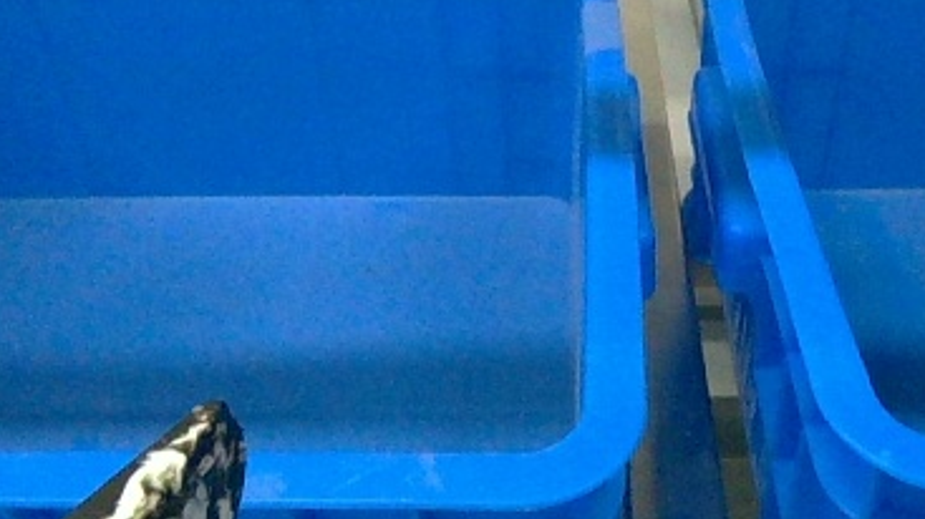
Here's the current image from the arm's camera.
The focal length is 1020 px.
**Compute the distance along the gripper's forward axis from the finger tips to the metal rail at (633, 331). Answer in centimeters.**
13.3 cm

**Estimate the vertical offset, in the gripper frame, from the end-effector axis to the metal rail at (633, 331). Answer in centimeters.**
9.0 cm down

